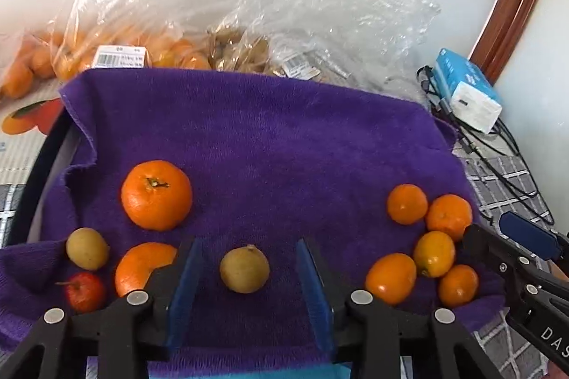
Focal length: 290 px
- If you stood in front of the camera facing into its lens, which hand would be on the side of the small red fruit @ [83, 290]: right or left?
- Right.
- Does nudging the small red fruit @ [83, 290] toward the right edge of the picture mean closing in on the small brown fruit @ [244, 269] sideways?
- Yes.
